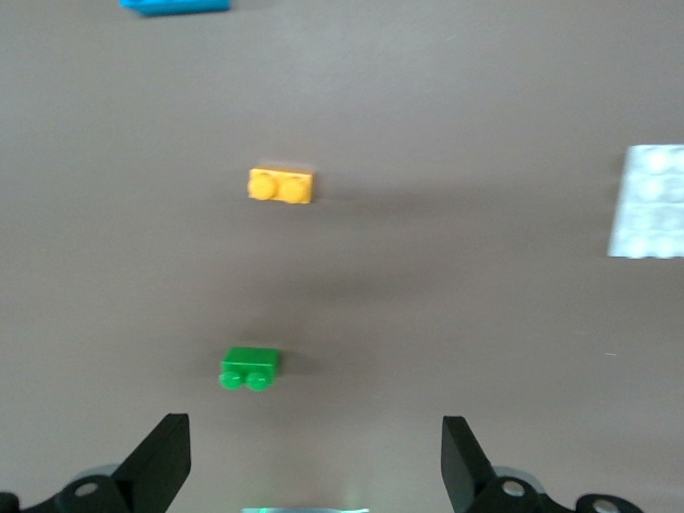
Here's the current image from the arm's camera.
green brick pixel = (252, 369)
sensor-to-spot at (410, 268) distance = 514 millimetres
